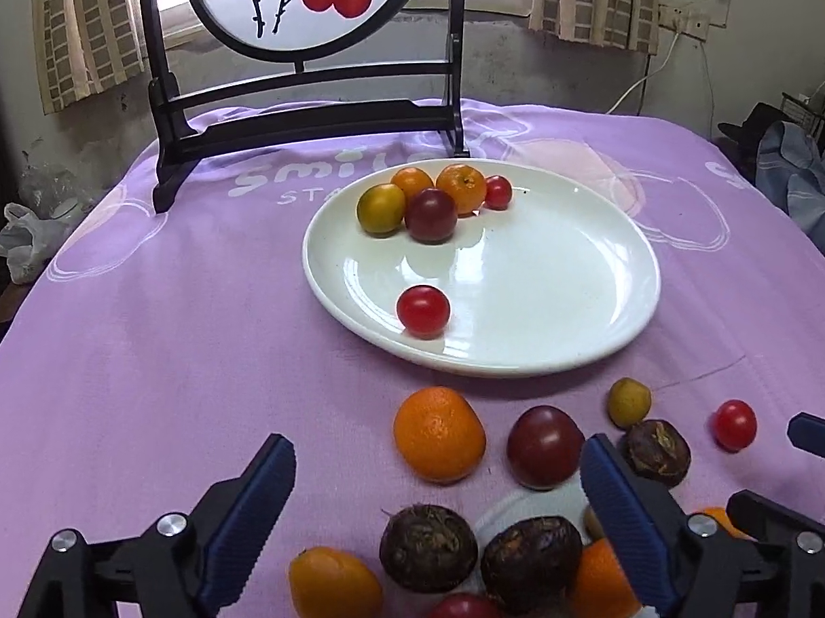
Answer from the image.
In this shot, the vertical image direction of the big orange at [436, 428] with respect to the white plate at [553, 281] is down.
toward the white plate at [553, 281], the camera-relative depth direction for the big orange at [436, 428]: farther
